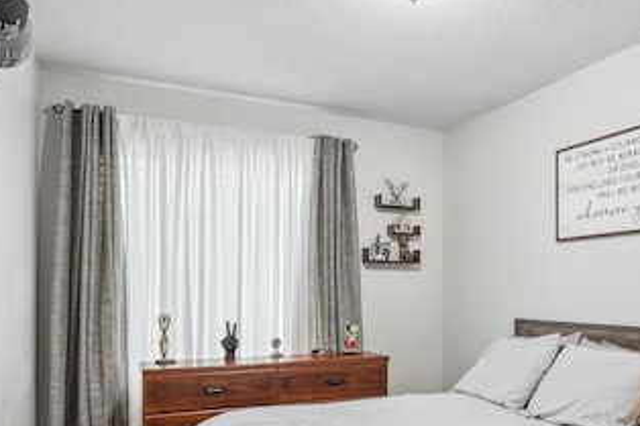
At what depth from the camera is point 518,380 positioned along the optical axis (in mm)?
3021

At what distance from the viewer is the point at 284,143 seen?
4504 mm

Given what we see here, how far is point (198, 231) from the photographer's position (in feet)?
14.0

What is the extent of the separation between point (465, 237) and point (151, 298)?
2246 mm

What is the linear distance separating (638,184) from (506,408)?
1.38 meters

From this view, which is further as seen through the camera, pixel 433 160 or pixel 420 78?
pixel 433 160

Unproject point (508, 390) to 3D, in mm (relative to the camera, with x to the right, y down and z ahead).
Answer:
(970, 914, 3012)

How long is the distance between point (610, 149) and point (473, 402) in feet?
5.22

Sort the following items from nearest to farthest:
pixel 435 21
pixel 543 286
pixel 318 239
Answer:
pixel 435 21 → pixel 543 286 → pixel 318 239

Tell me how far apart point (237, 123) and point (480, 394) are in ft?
8.15

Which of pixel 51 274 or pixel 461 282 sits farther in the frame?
pixel 461 282

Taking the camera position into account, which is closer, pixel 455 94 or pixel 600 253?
pixel 600 253

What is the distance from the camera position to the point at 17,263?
3067 mm

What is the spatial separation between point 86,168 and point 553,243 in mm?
2845

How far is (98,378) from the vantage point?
385 centimetres

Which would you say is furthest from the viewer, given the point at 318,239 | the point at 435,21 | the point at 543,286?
the point at 318,239

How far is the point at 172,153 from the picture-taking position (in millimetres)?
4270

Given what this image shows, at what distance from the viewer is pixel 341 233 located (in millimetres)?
4503

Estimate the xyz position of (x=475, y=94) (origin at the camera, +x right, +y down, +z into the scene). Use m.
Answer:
(1.05, -0.78, 4.14)

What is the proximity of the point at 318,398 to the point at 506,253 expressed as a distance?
1601 millimetres

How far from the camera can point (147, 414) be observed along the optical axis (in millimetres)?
3565

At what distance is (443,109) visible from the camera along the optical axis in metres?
4.49

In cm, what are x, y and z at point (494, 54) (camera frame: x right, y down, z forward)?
(97, -87, 345)
